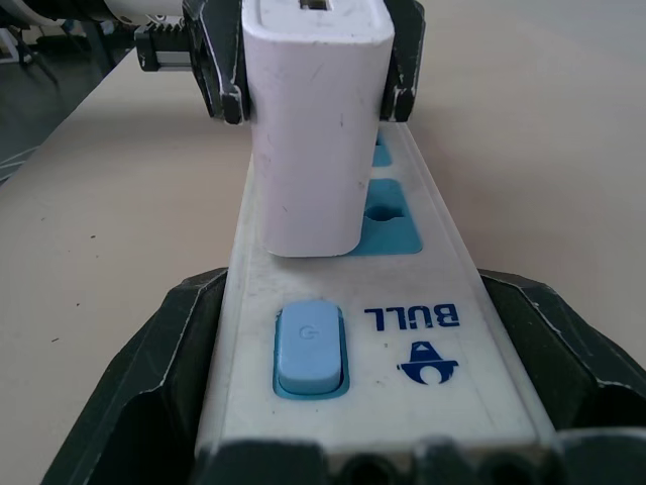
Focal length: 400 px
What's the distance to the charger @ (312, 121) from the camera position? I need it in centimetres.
Depth: 7.1 centimetres.
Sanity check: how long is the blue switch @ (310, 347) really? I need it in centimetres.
That's around 1.7 centimetres.
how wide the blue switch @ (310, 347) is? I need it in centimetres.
I'd estimate 1.1 centimetres.
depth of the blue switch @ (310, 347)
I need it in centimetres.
Close to 7.0 centimetres.
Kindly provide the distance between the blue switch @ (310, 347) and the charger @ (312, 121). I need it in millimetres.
I get 40 millimetres.
